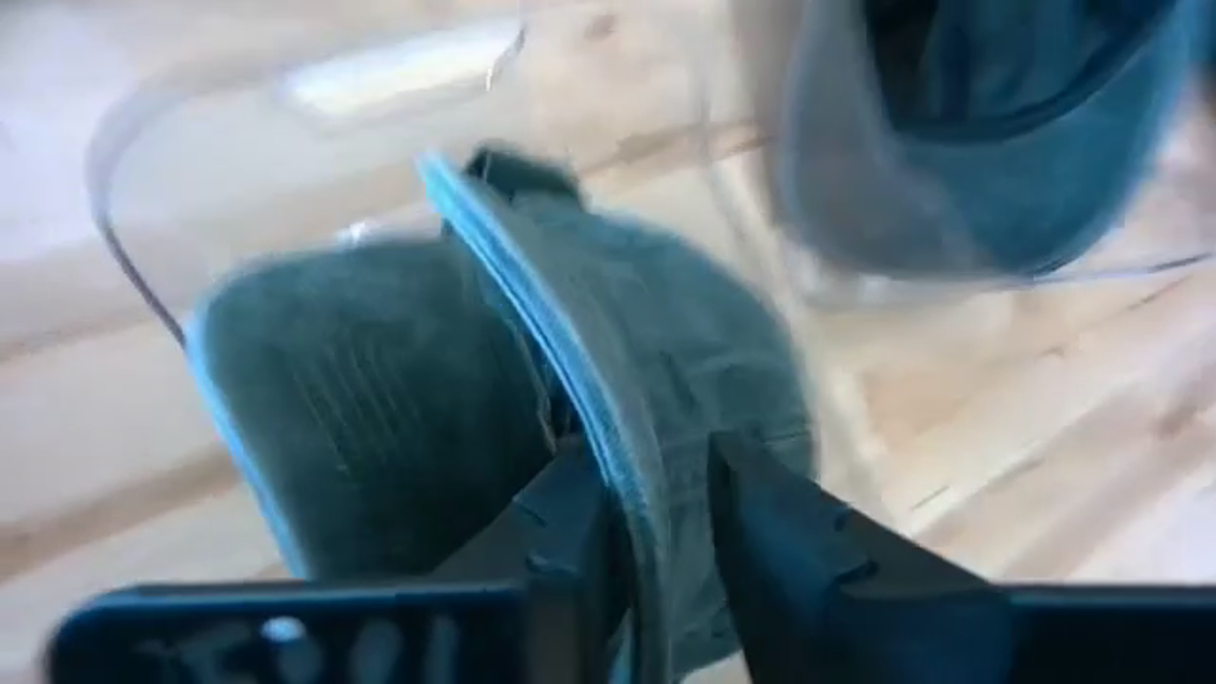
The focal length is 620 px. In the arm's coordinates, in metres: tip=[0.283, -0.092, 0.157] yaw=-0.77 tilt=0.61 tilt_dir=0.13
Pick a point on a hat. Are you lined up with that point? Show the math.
Hat: pixel (977, 114)
Going straight down, the gripper lands at: (478, 434)
Gap right in the image ≈ 0.257 m
Gap up in the image ≈ 0.171 m
Image right, in the arm's axes = (cos(yaw), sin(yaw)) = (cos(-0.77), sin(-0.77)) = (0.718, -0.696)
Image up, in the arm's axes = (-sin(yaw), cos(yaw)) = (0.696, 0.718)
Move = gap right × image right + gap up × image up = 0.257 × (0.718, -0.696) + 0.171 × (0.696, 0.718) = (0.304, -0.056) m
New position = tip + move = (0.283, -0.092) + (0.304, -0.056) = (0.587, -0.148) m
Length of the move = √(0.304² + (-0.056)²) = 0.309 m
Lined up (within 0.02 m)? 0.309 ≥ 0.02, so no
